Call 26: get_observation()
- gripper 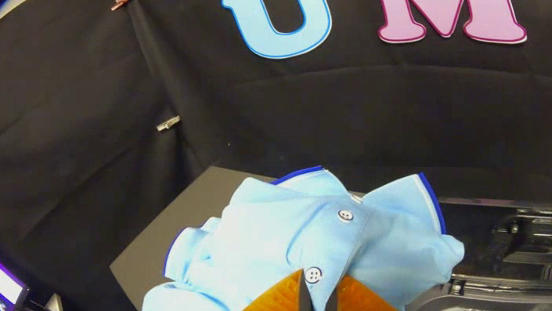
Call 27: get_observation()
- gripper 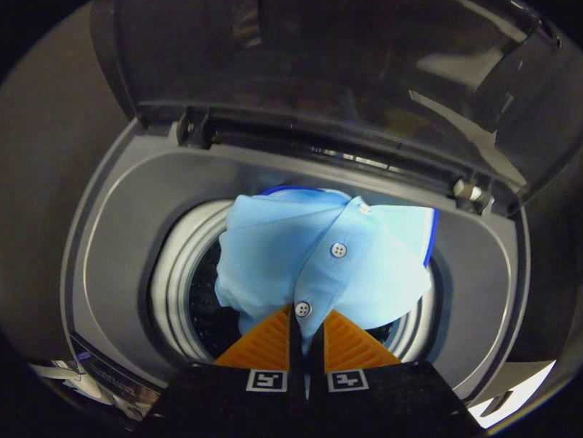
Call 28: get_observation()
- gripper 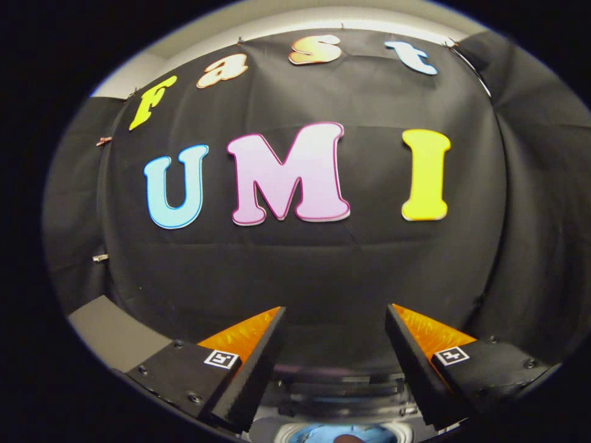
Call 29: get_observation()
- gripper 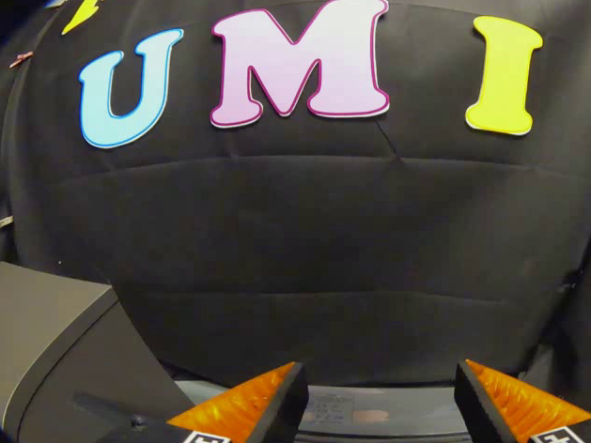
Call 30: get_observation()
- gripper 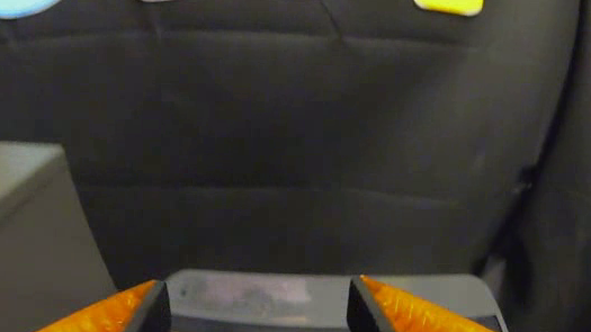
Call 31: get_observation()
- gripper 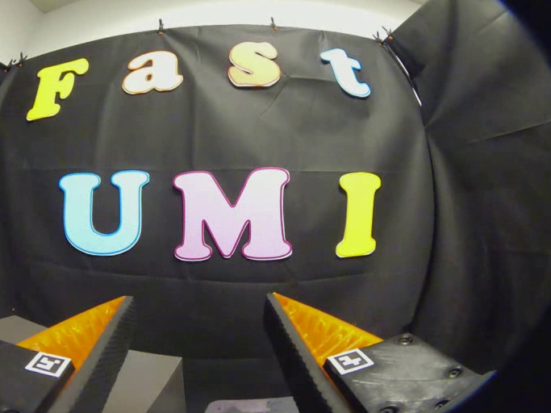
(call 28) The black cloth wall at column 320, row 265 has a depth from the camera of 61 cm.
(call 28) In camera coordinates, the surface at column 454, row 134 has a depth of 45 cm.
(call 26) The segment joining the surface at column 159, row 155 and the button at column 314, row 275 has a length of 109 cm.
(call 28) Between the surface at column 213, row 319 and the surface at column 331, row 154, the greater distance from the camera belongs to the surface at column 213, row 319.
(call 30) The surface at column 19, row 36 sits 46 cm from the camera.
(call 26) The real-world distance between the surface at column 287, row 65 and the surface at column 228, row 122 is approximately 42 cm.
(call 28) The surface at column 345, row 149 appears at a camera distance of 54 cm.
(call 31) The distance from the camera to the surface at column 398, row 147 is 78 cm.
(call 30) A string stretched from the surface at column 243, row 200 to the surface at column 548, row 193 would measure 65 cm.
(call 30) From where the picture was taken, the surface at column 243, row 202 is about 64 cm away.
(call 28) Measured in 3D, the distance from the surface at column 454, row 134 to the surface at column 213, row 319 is 122 cm.
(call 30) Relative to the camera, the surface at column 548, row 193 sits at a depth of 68 cm.
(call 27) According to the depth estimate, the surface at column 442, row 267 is 18 cm from the camera.
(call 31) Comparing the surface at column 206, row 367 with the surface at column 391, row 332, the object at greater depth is the surface at column 391, row 332.
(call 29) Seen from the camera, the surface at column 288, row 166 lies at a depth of 51 cm.
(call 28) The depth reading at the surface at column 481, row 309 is 49 cm.
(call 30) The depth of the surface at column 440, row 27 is 50 cm.
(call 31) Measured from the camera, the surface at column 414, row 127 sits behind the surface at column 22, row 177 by 26 cm.
